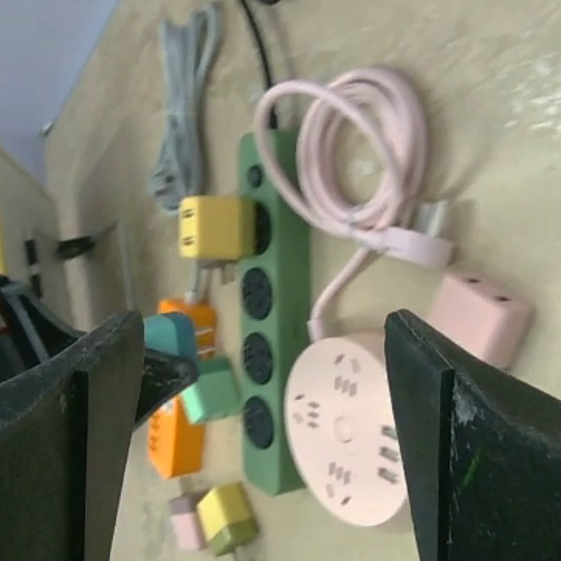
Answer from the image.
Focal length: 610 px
(1) If the column index for the pink charger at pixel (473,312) were accidentally copied from the green power strip, would it be too small or too large, with columns numbered left to right?
Solution: too small
(2) If you faced the camera, which of your ears, right or left, would be nearer to the pink charger?
Solution: left
